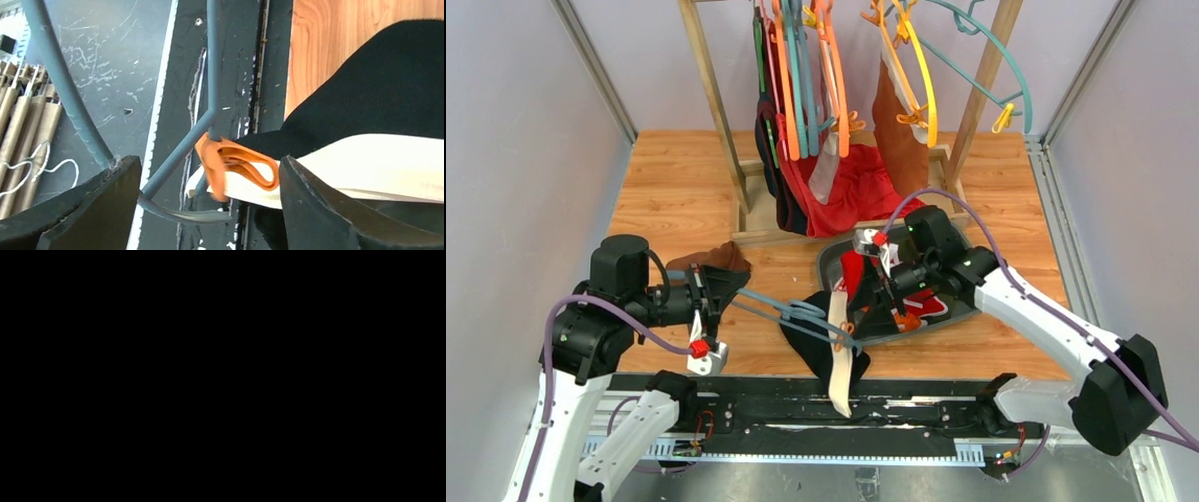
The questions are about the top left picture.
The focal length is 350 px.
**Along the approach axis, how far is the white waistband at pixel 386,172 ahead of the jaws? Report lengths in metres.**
0.026 m

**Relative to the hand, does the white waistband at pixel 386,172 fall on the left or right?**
right

